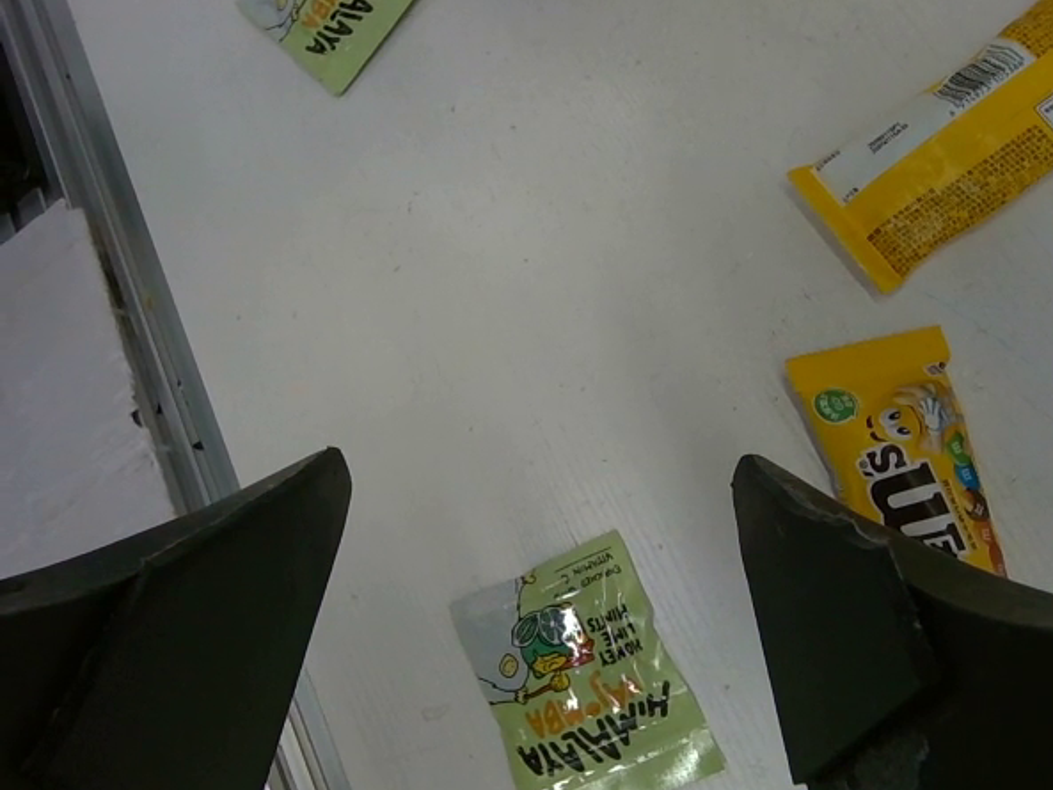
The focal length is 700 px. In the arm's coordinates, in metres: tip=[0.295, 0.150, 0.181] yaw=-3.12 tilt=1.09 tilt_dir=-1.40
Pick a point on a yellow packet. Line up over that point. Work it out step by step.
Yellow packet: at (936, 165)
Spot straight below the gripper: (658, 496)
Gap right in the picture ~ 0.117 m
Gap up in the picture ~ 0.128 m
Picture right, in the arm's axes = (cos(yaw), sin(yaw)) = (cos(-3.12), sin(-3.12)) = (-1.000, -0.022)
Picture up, in the arm's axes = (-sin(yaw), cos(yaw)) = (0.022, -1.000)
Move = gap right * picture right + gap up * picture up = 0.117 * (-1.000, -0.022) + 0.128 * (0.022, -1.000) = (-0.114, -0.131) m
Goal = tip + move = (0.295, 0.150) + (-0.114, -0.131) = (0.181, 0.019) m
Distance to move = sqrt((-0.114)**2 + (-0.131)**2) = 0.174 m
Lined up before moving (within 0.02 m)? 0.174 >= 0.02, so no
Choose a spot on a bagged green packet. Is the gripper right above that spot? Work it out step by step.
Bagged green packet: at (601, 721)
Spot straight below the gripper: (658, 496)
Gap right in the picture ~ -0.026 m
Gap up in the picture ~ -0.095 m
Picture right, in the arm's axes = (cos(yaw), sin(yaw)) = (cos(-3.12), sin(-3.12)) = (-1.000, -0.022)
Picture up, in the arm's axes = (-sin(yaw), cos(yaw)) = (0.022, -1.000)
Move = gap right * picture right + gap up * picture up = -0.026 * (-1.000, -0.022) + (-0.095) * (0.022, -1.000) = (0.024, 0.096) m
Goal = tip + move = (0.295, 0.150) + (0.024, 0.096) = (0.319, 0.246) m
Distance to move = sqrt(0.024**2 + 0.096**2) = 0.099 m
Lined up (within 0.02 m)? 0.099 >= 0.02, so no
